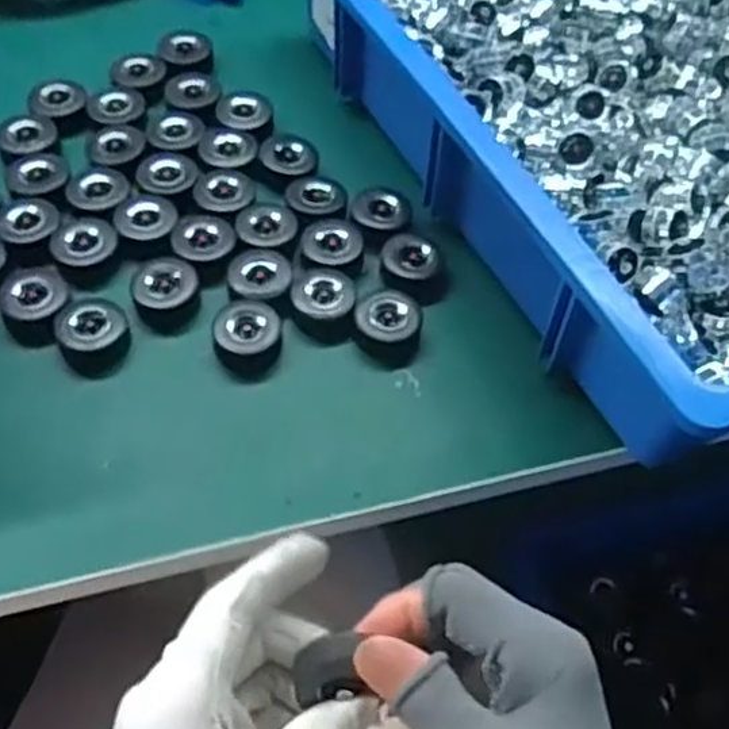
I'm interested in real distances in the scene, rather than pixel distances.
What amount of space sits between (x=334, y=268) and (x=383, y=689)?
0.25m

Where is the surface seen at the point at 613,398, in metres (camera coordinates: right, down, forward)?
(0.130, 0.018, 0.440)

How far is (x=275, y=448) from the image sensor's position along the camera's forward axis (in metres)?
0.44

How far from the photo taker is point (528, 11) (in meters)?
0.53

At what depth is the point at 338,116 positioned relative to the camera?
1.930ft

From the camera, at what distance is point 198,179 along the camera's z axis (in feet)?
1.70

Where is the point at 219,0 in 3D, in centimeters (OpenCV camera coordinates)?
(-11.2, -28.1, 65.0)

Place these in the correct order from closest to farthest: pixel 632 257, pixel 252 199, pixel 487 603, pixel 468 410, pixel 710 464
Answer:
1. pixel 487 603
2. pixel 632 257
3. pixel 468 410
4. pixel 252 199
5. pixel 710 464

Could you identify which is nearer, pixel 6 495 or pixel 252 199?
pixel 6 495

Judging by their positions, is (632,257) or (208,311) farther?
(208,311)

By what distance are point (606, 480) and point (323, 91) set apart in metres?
0.37

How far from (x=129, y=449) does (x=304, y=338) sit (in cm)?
11.3

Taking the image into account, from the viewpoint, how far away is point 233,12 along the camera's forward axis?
64.5 centimetres

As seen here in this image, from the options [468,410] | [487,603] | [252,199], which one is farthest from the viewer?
[252,199]

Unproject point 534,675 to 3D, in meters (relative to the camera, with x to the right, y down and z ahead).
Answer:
(0.062, 0.113, 0.305)

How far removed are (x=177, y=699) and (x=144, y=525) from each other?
12.6 cm

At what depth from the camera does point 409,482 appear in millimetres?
432

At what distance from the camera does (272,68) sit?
614 millimetres

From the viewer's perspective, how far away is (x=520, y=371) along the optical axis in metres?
0.47

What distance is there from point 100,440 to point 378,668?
0.659ft

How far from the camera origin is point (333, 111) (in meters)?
0.59

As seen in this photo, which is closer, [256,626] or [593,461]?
[256,626]

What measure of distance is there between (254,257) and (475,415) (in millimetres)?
155
